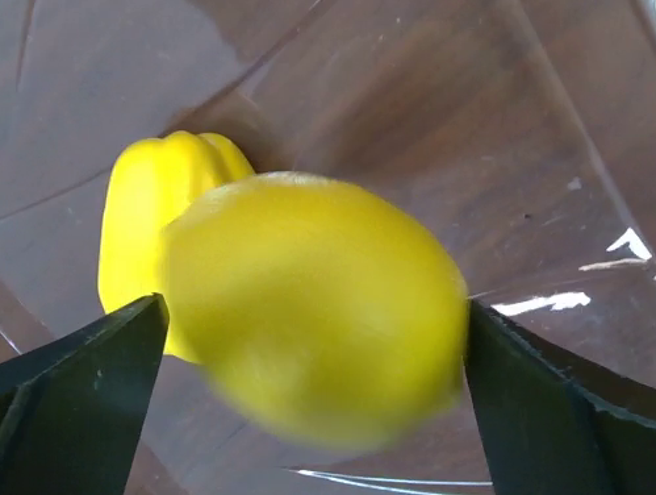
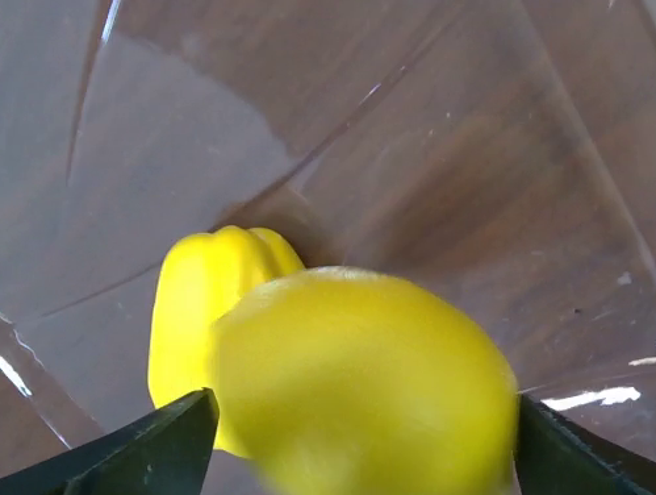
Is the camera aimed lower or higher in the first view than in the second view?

Lower

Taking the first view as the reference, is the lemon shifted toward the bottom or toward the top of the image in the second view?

Toward the bottom

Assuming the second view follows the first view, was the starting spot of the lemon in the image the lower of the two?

No

